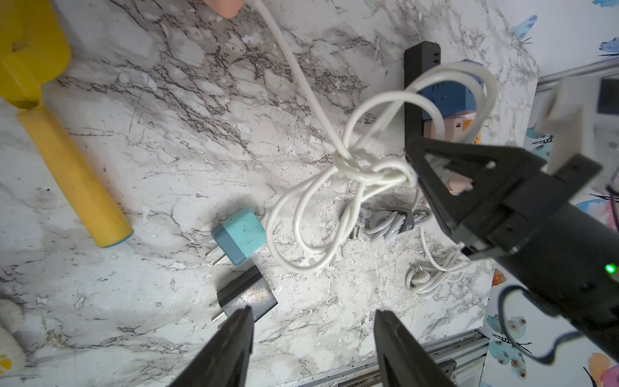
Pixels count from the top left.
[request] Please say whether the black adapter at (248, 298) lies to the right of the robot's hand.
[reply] No.
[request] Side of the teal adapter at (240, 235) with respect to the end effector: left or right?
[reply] Left.
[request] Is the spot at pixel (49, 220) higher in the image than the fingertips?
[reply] Yes.
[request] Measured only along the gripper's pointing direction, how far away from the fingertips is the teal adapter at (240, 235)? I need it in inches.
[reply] 4.9 inches.
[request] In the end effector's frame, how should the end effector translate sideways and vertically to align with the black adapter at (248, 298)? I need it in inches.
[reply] Left 2.8 inches, then down 4.4 inches.
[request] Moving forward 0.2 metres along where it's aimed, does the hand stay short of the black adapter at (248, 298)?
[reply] No.
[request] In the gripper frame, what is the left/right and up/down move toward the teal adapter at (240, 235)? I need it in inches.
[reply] Left 3.0 inches, then down 1.9 inches.
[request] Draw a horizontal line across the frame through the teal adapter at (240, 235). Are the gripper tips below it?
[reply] Yes.
